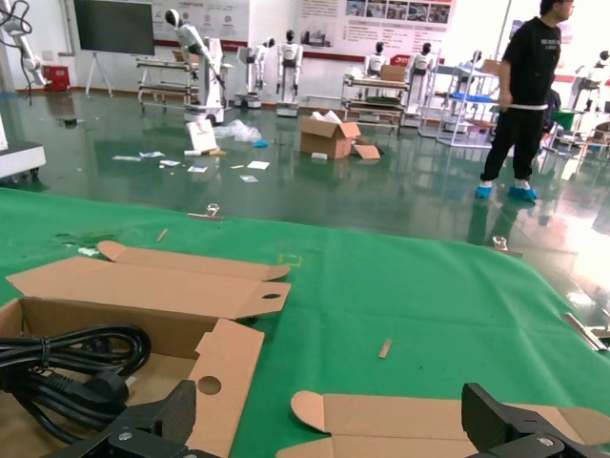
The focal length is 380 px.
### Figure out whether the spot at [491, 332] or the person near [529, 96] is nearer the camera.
Going with the spot at [491, 332].

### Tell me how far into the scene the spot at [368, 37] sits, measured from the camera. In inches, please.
Approximately 219.2 in.

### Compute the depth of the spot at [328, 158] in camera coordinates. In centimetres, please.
Close to 423.6 cm.

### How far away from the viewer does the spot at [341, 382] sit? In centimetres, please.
Maybe 39.3 cm.

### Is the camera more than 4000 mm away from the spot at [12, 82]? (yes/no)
Yes.

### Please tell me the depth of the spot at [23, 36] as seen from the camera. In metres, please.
That's 5.080 m.

